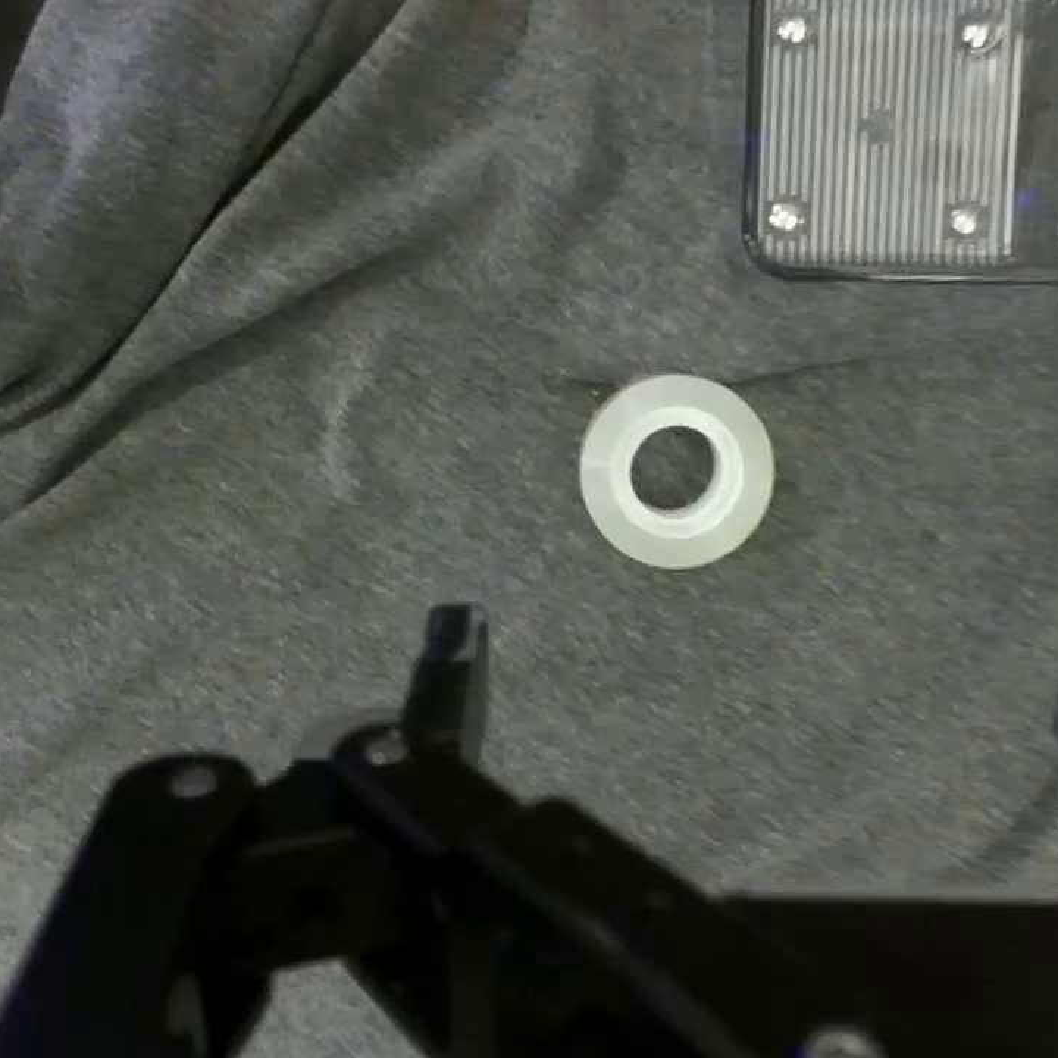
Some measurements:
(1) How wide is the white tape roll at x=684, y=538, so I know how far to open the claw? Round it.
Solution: 6 cm.
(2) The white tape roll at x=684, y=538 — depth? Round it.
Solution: 31 cm.
